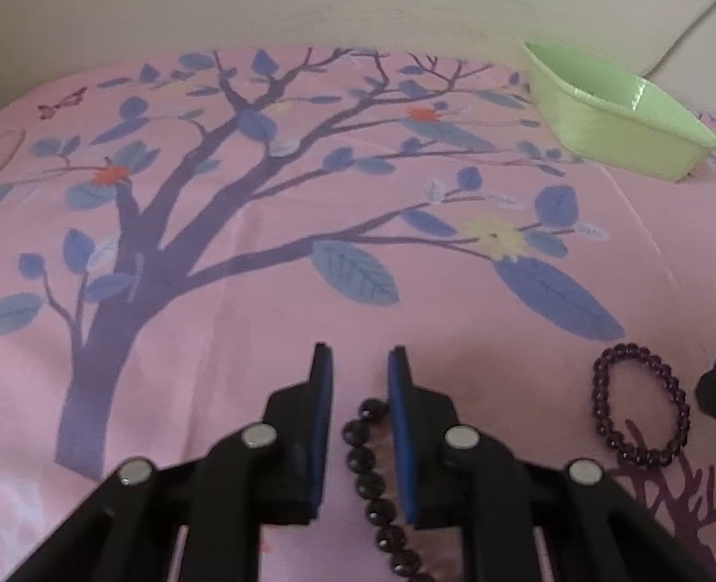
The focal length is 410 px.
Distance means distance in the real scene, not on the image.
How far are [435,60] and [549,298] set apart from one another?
305 millimetres

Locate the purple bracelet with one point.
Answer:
(641, 408)

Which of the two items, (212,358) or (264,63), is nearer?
(212,358)

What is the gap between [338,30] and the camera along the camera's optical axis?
0.345 meters

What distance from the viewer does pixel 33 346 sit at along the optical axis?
0.448 feet

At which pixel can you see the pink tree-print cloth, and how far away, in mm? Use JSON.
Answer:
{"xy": [194, 349], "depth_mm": 147}

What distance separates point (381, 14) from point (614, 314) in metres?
0.341

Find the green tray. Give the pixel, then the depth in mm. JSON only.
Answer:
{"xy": [615, 125], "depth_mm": 233}

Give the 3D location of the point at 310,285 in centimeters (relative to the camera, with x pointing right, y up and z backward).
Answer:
(-2.0, 0.2, -17.1)

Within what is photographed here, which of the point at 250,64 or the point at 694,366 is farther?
the point at 250,64

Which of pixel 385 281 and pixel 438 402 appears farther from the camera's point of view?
pixel 385 281

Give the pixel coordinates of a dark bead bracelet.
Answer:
[383, 506]

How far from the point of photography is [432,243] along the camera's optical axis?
0.630 feet

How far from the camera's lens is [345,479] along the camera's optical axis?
0.122 metres

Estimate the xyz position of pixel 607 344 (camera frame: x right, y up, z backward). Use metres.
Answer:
(0.113, -0.026, -0.159)

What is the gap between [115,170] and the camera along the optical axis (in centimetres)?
21.8

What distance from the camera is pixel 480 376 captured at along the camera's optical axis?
148mm

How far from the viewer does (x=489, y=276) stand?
0.591 feet

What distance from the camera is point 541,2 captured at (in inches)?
12.07

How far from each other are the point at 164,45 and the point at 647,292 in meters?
0.475

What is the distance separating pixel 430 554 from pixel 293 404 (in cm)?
6.8
